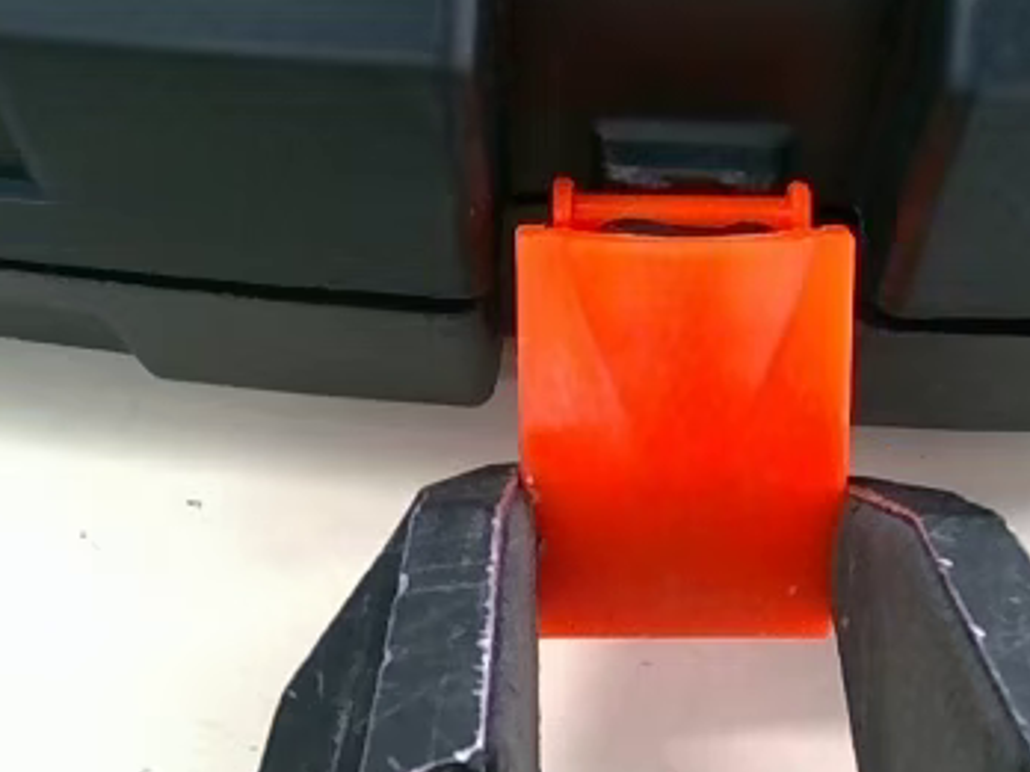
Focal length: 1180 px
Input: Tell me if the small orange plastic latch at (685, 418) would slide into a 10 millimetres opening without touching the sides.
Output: No.
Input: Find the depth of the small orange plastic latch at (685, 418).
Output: 9.6 centimetres.
